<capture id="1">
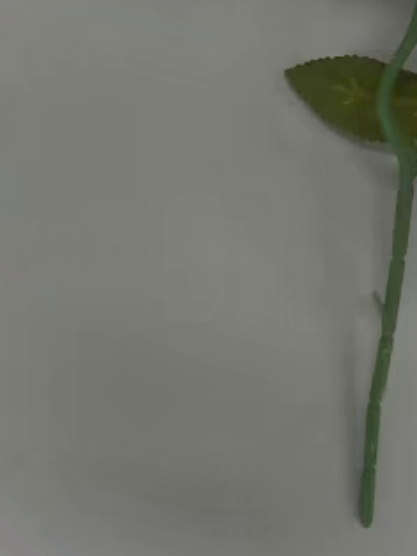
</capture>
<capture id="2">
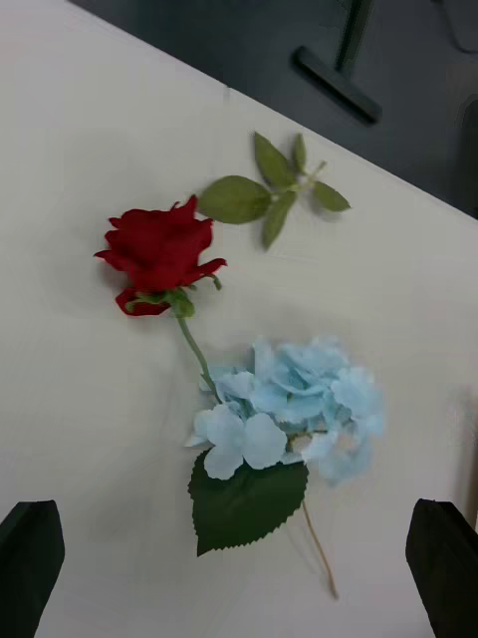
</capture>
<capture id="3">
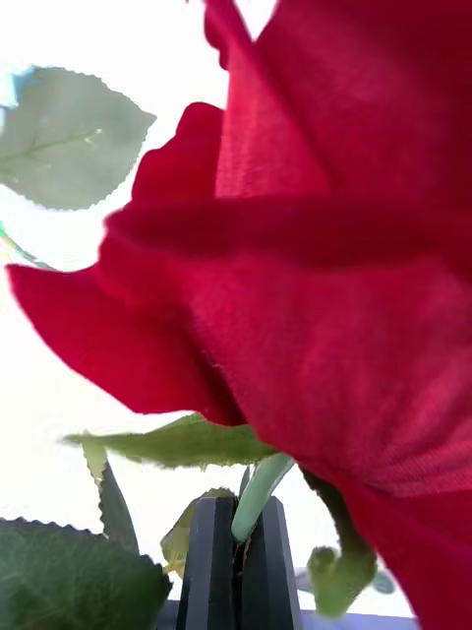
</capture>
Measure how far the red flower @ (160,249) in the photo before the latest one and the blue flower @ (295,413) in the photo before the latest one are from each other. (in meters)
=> Close to 0.157 meters.
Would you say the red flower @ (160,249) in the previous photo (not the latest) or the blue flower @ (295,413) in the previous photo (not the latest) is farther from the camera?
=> It's the blue flower.
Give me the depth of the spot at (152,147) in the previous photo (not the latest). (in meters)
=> About 0.321 meters.
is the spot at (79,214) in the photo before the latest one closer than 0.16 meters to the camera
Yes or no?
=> No.
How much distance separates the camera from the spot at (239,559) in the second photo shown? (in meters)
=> Estimated at 0.371 meters.
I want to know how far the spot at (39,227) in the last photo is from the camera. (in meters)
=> Estimated at 0.291 meters.
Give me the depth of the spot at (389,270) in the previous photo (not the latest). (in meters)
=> I'd say 0.457 meters.
